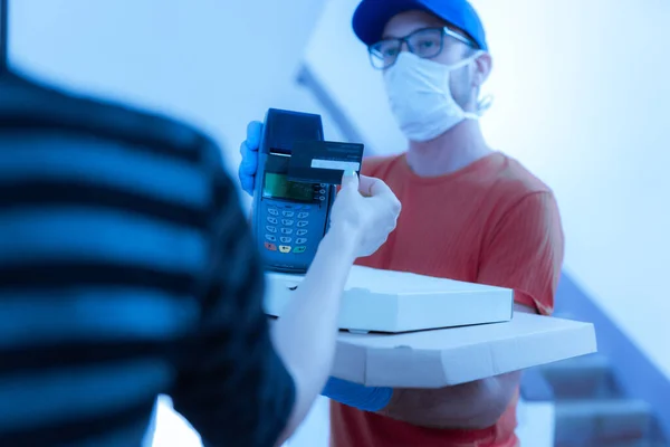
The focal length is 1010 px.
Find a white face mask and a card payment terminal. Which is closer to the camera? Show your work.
White face mask: pixel (424, 96), depth ~ 169.3 cm
Card payment terminal: pixel (289, 196), depth ~ 117.5 cm
Depths: 117.5 < 169.3
Closer: card payment terminal
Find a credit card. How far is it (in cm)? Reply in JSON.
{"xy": [323, 161], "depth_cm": 109.8}
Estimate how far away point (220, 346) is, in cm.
78.5
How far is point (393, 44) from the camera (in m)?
1.682
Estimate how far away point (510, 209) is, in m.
1.450
